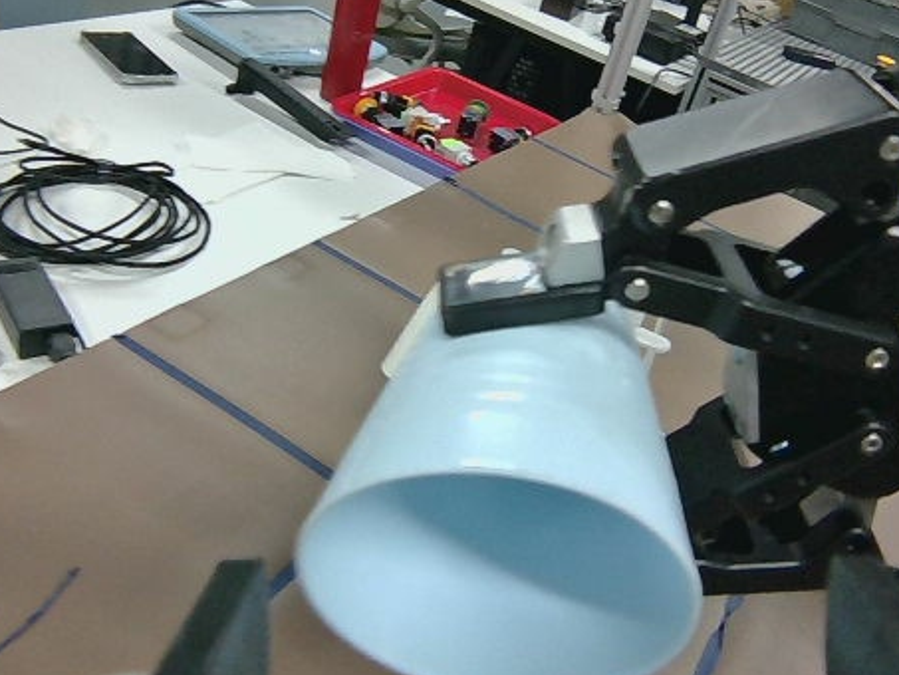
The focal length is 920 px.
Q: lateral offset of the white cup at pixel 495,548 from the end effector's fingertips. Answer in centimeters. No need to be exact. Spell it out.
left one centimetre
How much does the wrist need to advance for the fingertips to be even with the white cup at pixel 495,548? Answer in centimeters. No need to be exact. Spell it out.
seven centimetres
